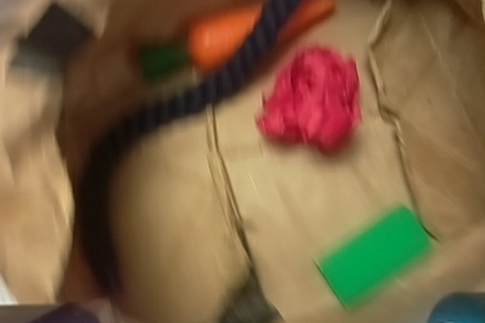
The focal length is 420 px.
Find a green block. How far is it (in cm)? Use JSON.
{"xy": [375, 256], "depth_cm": 23.0}
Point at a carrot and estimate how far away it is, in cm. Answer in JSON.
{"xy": [232, 30], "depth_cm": 24.6}
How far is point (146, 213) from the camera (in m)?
0.255
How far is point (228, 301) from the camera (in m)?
0.243
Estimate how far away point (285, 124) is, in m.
0.230
